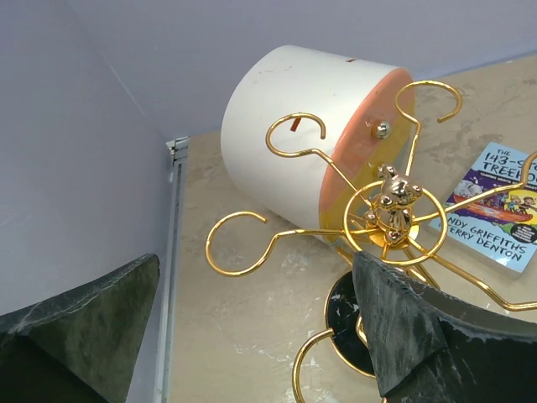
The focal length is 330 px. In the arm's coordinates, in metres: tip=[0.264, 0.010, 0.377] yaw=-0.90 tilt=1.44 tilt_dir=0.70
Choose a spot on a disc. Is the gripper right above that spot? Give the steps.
Disc: pixel (341, 311)
Spot straight below the gripper: (327, 370)
Error right in the image: about 0.029 m
Error up in the image: about 0.072 m
Image right, in the arm's axes = (cos(yaw), sin(yaw)) = (cos(-0.90), sin(-0.90)) = (0.622, -0.783)
Image up, in the arm's axes = (-sin(yaw), cos(yaw)) = (0.783, 0.622)
Move = error right * image right + error up * image up = 0.029 * (0.622, -0.783) + 0.072 * (0.783, 0.622) = (0.074, 0.022) m
Target = tip + move = (0.264, 0.010) + (0.074, 0.022) = (0.338, 0.032) m
Length of the move = sqrt(0.074^2 + 0.022^2) = 0.077 m
Lined up (within 0.02 m)? 0.077 >= 0.02, so no
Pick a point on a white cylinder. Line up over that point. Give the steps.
White cylinder: pixel (349, 91)
Spot straight below the gripper: (327, 370)
Error right in the image: about 0.071 m
Error up in the image: about 0.231 m
Image right, in the arm's axes = (cos(yaw), sin(yaw)) = (cos(-0.90), sin(-0.90)) = (0.622, -0.783)
Image up, in the arm's axes = (-sin(yaw), cos(yaw)) = (0.783, 0.622)
Move = error right * image right + error up * image up = 0.071 * (0.622, -0.783) + 0.231 * (0.783, 0.622) = (0.225, 0.088) m
Target = tip + move = (0.264, 0.010) + (0.225, 0.088) = (0.489, 0.098) m
Length of the move = sqrt(0.225^2 + 0.088^2) = 0.242 m
Lined up before the move (within 0.02 m)? 0.242 >= 0.02, so no
